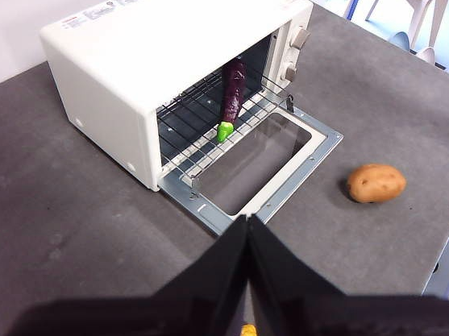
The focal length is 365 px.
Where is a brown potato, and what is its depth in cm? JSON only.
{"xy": [376, 182], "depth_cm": 58.3}
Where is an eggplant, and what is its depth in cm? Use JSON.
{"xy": [231, 98], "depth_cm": 56.8}
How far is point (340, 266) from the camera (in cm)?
54.5
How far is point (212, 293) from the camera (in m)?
0.079
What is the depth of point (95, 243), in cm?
51.9
